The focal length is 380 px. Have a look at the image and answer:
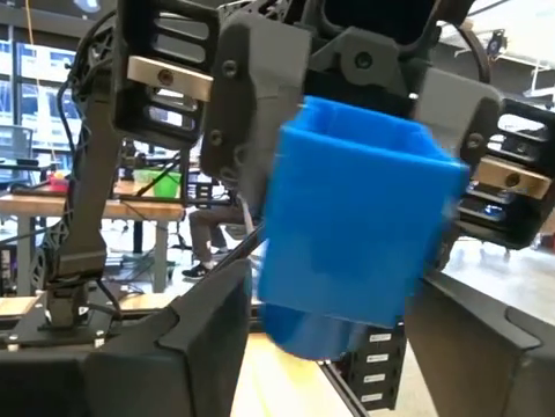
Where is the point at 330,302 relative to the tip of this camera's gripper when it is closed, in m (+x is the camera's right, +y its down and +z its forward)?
(-0.004, 0.000, -0.028)

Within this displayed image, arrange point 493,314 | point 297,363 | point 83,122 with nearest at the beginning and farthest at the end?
1. point 493,314
2. point 83,122
3. point 297,363

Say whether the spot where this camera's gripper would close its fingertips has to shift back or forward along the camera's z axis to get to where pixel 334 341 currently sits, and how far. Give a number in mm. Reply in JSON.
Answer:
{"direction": "back", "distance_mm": 19}

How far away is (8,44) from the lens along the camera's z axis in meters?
3.86

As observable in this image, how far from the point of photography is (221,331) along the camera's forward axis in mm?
74

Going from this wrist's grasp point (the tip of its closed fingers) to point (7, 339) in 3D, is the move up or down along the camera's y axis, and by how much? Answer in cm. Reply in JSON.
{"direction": "down", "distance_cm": 15.9}

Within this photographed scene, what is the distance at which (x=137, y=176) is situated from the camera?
211.2cm

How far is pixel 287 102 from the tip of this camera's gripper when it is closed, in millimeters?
64

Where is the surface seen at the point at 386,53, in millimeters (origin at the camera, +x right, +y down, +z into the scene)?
(44, -62, 147)

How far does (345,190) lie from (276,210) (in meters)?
0.01

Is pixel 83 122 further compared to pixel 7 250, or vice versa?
pixel 7 250

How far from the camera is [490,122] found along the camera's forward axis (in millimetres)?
132

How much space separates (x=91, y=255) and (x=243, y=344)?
1.725ft

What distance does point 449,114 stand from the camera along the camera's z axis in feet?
0.43

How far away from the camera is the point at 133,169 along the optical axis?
7.163 ft

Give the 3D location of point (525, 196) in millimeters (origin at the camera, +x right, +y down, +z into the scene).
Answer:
(106, -5, 154)

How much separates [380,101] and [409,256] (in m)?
0.09

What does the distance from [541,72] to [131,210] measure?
5273mm

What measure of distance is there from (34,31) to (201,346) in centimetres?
490.4

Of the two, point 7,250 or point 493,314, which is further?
point 7,250

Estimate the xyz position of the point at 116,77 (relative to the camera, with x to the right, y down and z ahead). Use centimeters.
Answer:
(-6.4, -5.2, 15.2)

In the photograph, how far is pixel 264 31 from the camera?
13.0cm

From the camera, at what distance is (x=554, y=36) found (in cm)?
428.2

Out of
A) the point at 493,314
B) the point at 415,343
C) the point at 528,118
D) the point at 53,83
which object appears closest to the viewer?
the point at 493,314

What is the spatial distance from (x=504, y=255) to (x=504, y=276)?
1.07 m

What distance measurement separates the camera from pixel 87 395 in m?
0.04

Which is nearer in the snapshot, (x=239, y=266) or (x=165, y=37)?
(x=239, y=266)
